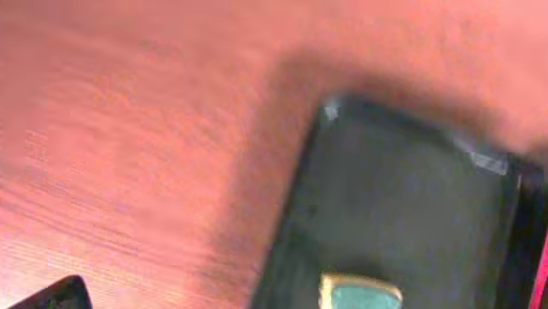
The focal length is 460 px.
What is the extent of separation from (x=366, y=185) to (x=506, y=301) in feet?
0.444

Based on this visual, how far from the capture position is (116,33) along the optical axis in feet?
1.220

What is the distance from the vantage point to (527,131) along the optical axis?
0.364m

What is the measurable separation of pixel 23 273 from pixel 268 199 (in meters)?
0.182

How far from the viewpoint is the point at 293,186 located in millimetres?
343

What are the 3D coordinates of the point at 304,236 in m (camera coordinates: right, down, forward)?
(0.024, 0.062, 0.350)

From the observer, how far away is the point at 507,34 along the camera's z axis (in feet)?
1.229

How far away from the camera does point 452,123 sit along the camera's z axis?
36.5 cm

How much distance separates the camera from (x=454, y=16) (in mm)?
376

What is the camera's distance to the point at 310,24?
0.374m

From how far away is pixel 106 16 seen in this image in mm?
374

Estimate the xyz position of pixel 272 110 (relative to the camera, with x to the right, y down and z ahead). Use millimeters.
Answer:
(0, -35, 365)

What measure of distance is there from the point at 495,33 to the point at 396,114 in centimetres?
13.1

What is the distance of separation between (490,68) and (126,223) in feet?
1.047

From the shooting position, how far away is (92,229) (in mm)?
353

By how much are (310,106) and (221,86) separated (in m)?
0.072

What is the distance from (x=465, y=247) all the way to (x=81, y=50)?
339 mm

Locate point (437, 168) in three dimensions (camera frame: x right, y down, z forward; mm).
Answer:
(131, 11, 355)
